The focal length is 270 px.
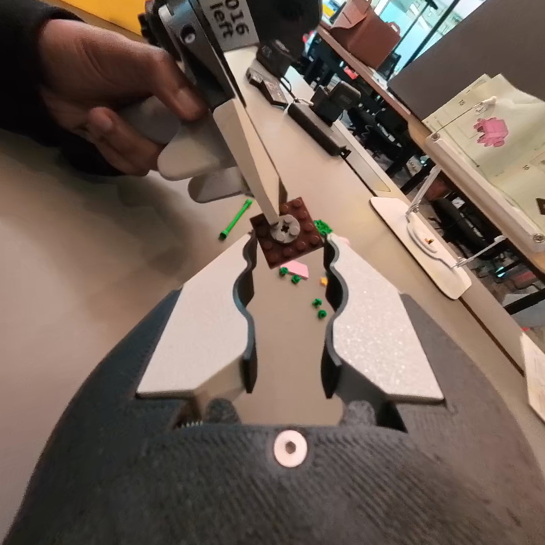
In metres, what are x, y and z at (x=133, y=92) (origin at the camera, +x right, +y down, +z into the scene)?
(-0.084, -0.111, 0.169)

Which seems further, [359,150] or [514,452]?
[359,150]

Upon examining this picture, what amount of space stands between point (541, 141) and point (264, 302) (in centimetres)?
41.3

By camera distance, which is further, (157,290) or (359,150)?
(359,150)

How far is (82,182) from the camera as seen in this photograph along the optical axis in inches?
8.08

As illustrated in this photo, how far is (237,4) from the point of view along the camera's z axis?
0.18 meters

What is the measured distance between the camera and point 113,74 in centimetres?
16.0

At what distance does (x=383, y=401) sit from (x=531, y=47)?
0.55 metres

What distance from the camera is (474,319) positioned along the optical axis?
1.385 ft

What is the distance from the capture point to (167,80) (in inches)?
5.89

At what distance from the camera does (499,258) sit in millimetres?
3640

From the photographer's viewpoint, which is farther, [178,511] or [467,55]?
[467,55]

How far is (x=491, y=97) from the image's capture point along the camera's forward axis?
35.4 centimetres

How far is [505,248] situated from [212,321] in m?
2.43

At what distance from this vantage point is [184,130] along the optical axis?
157mm

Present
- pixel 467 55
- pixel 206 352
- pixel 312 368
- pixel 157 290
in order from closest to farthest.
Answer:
pixel 206 352 < pixel 157 290 < pixel 312 368 < pixel 467 55

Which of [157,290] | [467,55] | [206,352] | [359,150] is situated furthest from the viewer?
[359,150]

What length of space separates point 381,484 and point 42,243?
0.20m

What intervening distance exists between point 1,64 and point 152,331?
0.21m

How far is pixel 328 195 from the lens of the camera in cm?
40.8

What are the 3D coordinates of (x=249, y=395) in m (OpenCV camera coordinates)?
(-0.013, 0.077, 0.177)

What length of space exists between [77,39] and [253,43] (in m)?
0.11

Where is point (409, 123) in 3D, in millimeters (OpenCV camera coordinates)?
(219, -236, 408)
